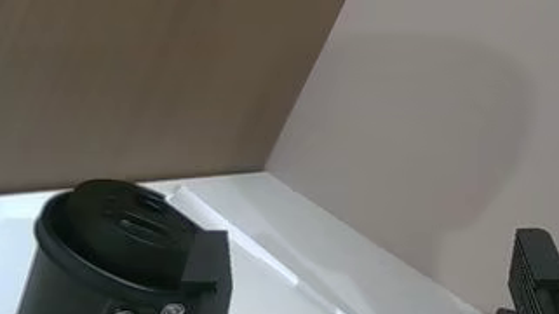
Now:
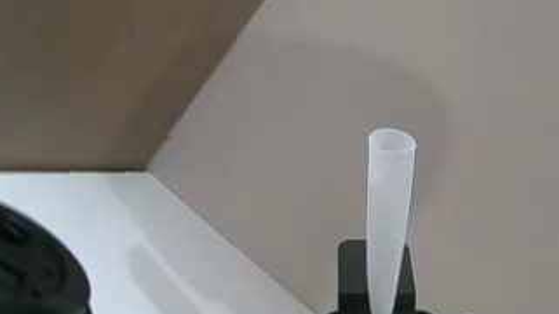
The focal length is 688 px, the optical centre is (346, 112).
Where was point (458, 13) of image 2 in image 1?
out of view
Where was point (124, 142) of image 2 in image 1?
[241, 146]
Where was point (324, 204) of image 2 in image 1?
[424, 178]
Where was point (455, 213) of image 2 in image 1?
[545, 170]
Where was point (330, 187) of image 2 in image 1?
[426, 162]
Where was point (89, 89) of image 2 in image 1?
[204, 104]
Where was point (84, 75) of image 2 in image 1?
[198, 93]
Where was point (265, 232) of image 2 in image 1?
[375, 211]
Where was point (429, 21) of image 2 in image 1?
out of view
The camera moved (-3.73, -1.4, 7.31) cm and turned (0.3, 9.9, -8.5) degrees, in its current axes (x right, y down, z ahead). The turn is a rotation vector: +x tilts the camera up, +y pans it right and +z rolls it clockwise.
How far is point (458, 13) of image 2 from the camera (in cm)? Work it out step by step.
Same point in image 1: out of view, so can't triangulate
Depth ≈ 71.3 cm
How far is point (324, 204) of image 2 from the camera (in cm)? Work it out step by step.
Same point in image 1: (424, 178)
Lens distortion: small
Without the rotation = (424, 178) rotated by (-0.3, -9.9, 8.5) degrees = (294, 183)
Shift in x = 294 − 324 = -30 px
Pixels from centre = 294 − 346 = -52 px
Depth = (focal length × move right − pixels from centre × move ahead) ÷ shift = (688 × (-3.73) − (-52) × 7.31) ÷ (-30) = (-2566.24 − (-380.12)) ÷ (-30) = -2186.12 ÷ (-30) = 72.9 cm
